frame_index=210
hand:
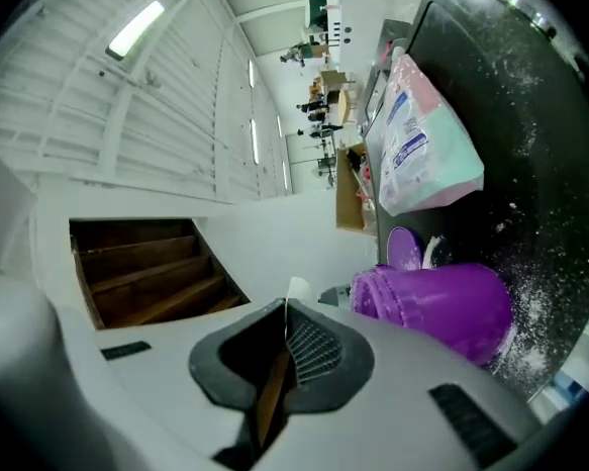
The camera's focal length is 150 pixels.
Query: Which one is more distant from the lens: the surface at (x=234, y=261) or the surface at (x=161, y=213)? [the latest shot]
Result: The surface at (x=234, y=261) is more distant.
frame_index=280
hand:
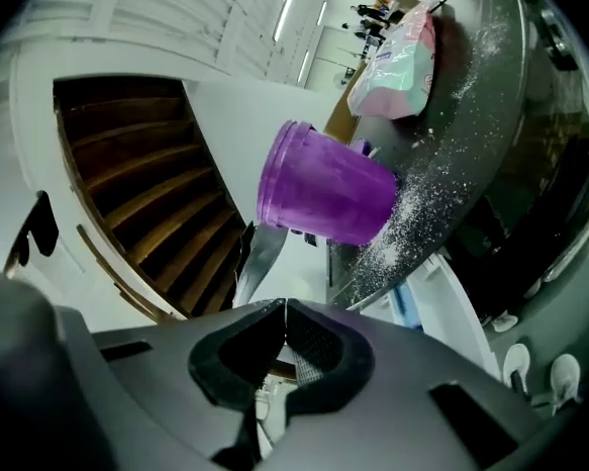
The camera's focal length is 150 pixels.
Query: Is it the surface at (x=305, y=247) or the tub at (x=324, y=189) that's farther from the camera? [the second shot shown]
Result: The surface at (x=305, y=247) sits farther back.
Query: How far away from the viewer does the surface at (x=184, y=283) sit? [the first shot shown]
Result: It's about 1.14 meters away.
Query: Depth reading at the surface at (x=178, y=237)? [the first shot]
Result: The depth is 1.43 meters.
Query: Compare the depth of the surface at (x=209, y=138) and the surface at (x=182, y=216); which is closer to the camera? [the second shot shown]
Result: The surface at (x=182, y=216) is the nearer one.
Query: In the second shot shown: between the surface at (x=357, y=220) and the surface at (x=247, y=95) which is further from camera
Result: The surface at (x=247, y=95), it's more distant.
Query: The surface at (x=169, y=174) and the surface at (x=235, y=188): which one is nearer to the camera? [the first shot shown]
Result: The surface at (x=169, y=174) sits closer.
